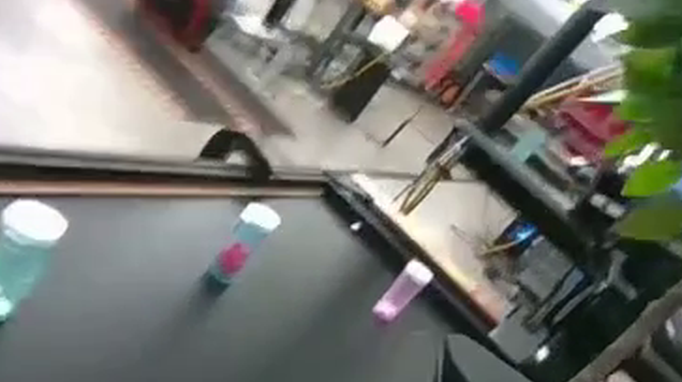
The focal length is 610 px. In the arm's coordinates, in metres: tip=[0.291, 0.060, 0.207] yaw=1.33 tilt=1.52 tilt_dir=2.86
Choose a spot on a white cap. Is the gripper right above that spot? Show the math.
White cap: pixel (32, 220)
Spot straight below the gripper: below the image
Offset right in the image ~ -0.121 m
Offset up in the image ~ 0.203 m
Image right, in the arm's axes = (cos(yaw), sin(yaw)) = (cos(1.33), sin(1.33)) = (0.238, 0.971)
Image up, in the arm's axes = (-sin(yaw), cos(yaw)) = (-0.971, 0.238)
Move = offset right * image right + offset up * image up = -0.121 * (0.238, 0.971) + 0.203 * (-0.971, 0.238) = (-0.226, -0.069) m
Goal = tip + move = (0.291, 0.060) + (-0.226, -0.069) = (0.065, -0.009) m
Distance to move = sqrt((-0.226)**2 + (-0.069)**2) = 0.236 m
Lined up (within 0.02 m)? 0.236 >= 0.02, so no
